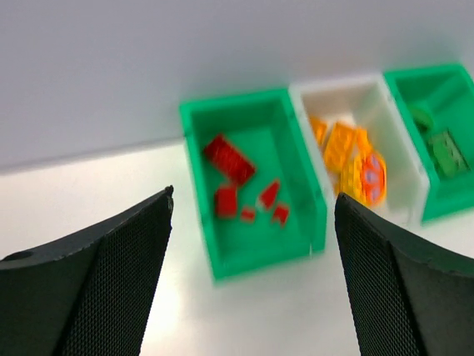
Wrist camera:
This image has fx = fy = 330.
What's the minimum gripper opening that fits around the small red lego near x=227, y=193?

23 mm.

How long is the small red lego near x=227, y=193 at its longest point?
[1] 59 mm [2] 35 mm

2

